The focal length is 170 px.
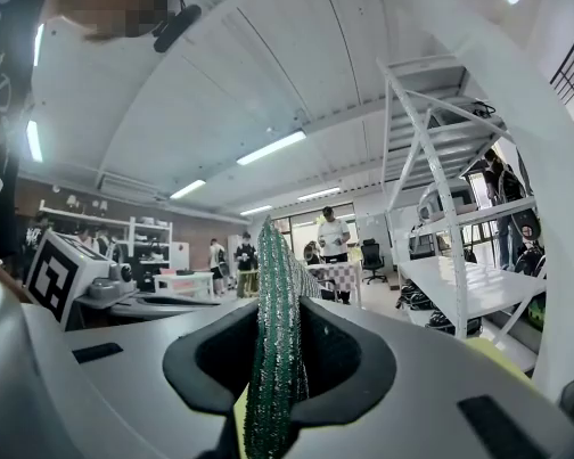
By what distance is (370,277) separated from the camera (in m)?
4.527

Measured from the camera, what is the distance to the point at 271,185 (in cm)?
472.7

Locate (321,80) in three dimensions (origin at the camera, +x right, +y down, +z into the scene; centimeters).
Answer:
(44.5, -184.1, 167.4)

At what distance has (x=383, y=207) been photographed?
513.3cm

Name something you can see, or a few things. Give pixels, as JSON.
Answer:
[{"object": "thin green glittery scrubber", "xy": [272, 404]}]

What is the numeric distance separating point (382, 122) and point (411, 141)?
1542 mm

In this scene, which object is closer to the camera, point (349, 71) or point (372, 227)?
point (349, 71)

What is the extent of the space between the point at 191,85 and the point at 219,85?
341 millimetres

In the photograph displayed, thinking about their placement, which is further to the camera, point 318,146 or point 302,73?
point 318,146

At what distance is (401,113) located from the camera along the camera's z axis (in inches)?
40.41

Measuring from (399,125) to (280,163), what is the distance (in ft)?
9.199

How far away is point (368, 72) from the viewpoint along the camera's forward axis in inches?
60.01

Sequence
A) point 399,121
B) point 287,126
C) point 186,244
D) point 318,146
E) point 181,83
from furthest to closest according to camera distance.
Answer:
point 186,244
point 318,146
point 287,126
point 181,83
point 399,121

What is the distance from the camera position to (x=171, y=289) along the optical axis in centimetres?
211.1

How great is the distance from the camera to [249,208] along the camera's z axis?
16.893 feet

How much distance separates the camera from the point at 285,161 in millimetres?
3613

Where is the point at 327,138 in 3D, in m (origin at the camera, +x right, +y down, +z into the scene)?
(0.770, -1.702, 2.927)

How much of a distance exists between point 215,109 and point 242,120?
0.426m
